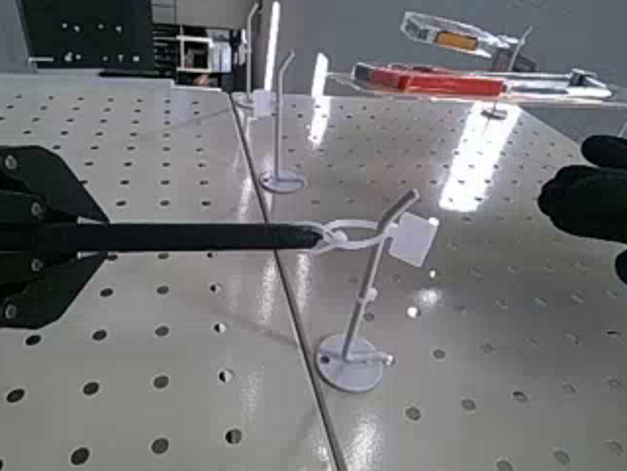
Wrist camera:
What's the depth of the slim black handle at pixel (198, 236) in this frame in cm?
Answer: 12.6
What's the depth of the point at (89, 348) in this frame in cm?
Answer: 18.9
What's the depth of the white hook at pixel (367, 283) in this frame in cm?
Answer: 17.2
